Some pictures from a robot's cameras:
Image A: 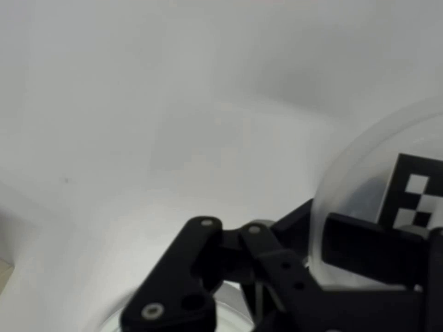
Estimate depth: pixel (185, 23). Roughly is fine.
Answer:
About 9 inches.
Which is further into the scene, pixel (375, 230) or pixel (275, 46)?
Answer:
The more distant is pixel (275, 46).
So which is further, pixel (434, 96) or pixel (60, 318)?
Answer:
Pixel (60, 318) sits farther back.
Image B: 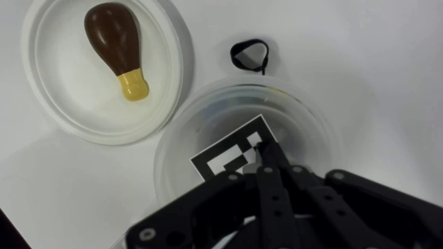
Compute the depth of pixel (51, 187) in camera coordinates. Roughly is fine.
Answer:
It's about 12 inches away.
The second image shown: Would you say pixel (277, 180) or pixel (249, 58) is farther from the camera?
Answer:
Pixel (249, 58) is deeper.
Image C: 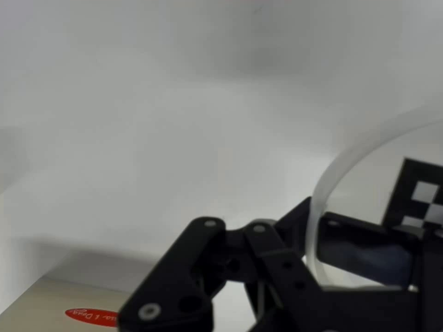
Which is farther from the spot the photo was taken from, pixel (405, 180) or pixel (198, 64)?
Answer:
The more distant is pixel (198, 64).
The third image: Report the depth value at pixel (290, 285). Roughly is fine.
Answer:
Approximately 3 inches.
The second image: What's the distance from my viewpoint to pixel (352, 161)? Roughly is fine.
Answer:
Its depth is about 9 inches.
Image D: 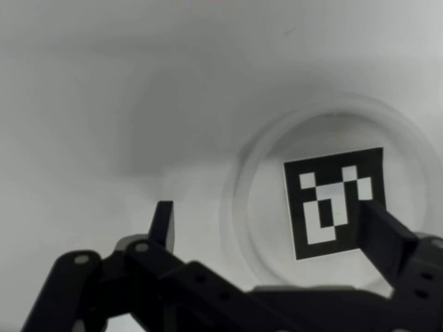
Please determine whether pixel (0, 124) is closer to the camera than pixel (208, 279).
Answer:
no
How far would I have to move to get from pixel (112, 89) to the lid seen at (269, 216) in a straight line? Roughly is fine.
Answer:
Somewhere around 4 inches.
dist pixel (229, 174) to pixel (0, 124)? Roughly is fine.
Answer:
5 inches
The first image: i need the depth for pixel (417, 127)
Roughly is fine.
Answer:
I'd estimate 6 inches.
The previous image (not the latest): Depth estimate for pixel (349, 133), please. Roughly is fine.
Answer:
It's roughly 9 inches from the lens.
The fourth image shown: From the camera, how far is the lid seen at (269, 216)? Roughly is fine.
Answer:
7 inches from the camera.
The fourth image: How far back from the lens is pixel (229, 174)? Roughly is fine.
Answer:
Estimated at 7 inches.
